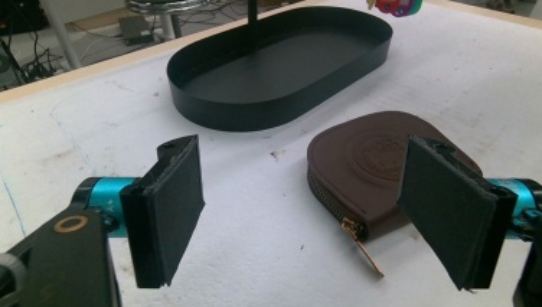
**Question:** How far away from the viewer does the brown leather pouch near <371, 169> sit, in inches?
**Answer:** In this image, the depth of the brown leather pouch near <371, 169> is roughly 8.1 inches.

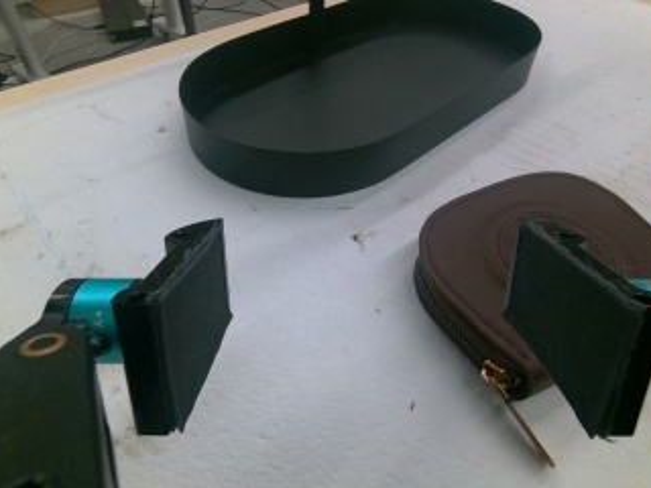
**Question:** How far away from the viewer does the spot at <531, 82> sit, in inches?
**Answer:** In this image, the depth of the spot at <531, 82> is roughly 13.5 inches.

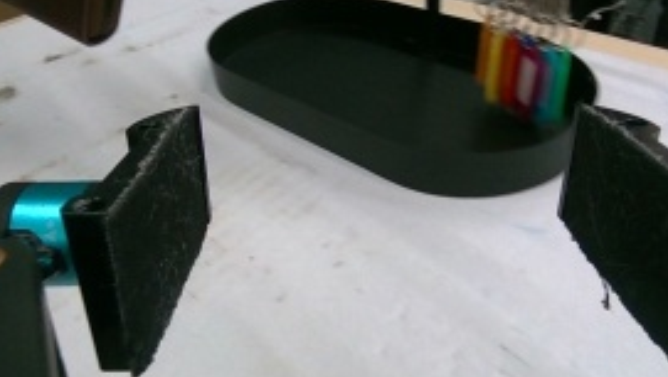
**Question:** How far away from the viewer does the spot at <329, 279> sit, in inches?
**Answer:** In this image, the depth of the spot at <329, 279> is roughly 10.0 inches.

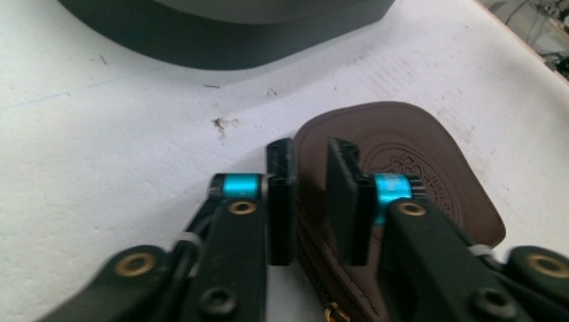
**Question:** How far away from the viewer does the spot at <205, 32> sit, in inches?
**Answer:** In this image, the depth of the spot at <205, 32> is roughly 5.2 inches.

